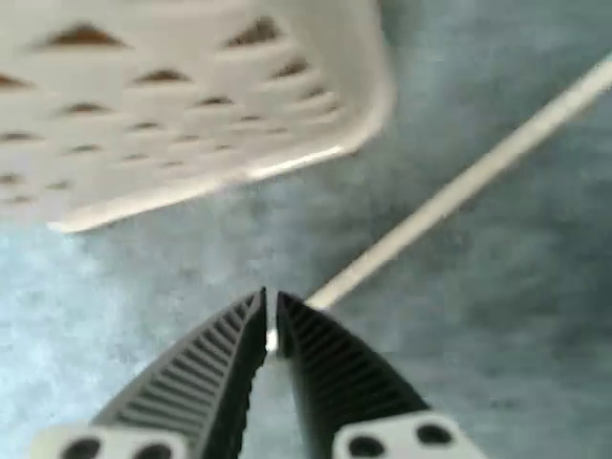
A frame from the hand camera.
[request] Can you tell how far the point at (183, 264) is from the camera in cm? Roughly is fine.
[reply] 16 centimetres
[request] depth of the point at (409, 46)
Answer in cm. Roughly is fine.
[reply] 13 centimetres
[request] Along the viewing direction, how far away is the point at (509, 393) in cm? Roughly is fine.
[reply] 13 centimetres
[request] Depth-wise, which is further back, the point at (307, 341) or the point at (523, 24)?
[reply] the point at (523, 24)
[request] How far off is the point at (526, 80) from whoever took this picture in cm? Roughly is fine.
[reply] 12 centimetres
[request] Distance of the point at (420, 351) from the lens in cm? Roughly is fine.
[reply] 14 centimetres
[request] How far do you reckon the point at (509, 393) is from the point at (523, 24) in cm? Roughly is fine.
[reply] 11 centimetres
